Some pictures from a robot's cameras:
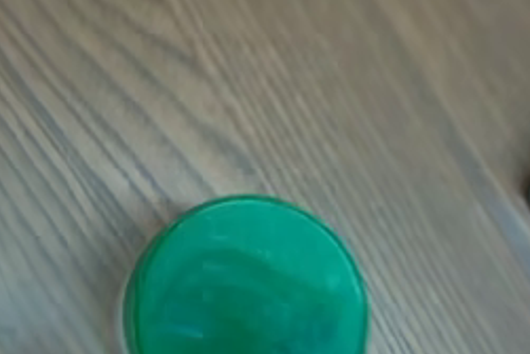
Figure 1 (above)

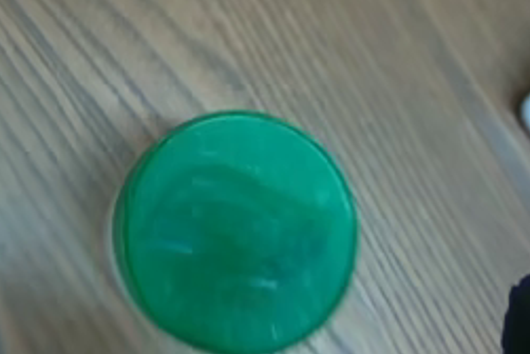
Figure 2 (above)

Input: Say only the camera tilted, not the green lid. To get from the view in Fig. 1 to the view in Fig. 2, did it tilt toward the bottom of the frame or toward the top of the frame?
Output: toward the bottom of the frame
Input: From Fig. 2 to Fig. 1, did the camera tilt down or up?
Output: up
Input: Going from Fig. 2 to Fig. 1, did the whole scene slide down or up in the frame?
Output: down
